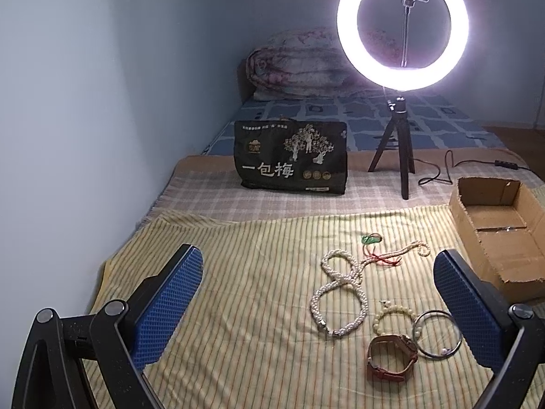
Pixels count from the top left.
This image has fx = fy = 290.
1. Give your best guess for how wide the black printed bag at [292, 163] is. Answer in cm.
14.5 centimetres
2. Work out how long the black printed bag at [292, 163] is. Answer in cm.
23.7 centimetres
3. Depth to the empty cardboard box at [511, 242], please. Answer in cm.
40.5 centimetres
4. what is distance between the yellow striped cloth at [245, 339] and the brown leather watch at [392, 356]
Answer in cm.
17.8 centimetres
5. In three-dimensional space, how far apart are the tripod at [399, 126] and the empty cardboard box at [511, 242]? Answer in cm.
31.4 centimetres
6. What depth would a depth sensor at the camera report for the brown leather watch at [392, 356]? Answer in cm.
27.2 centimetres
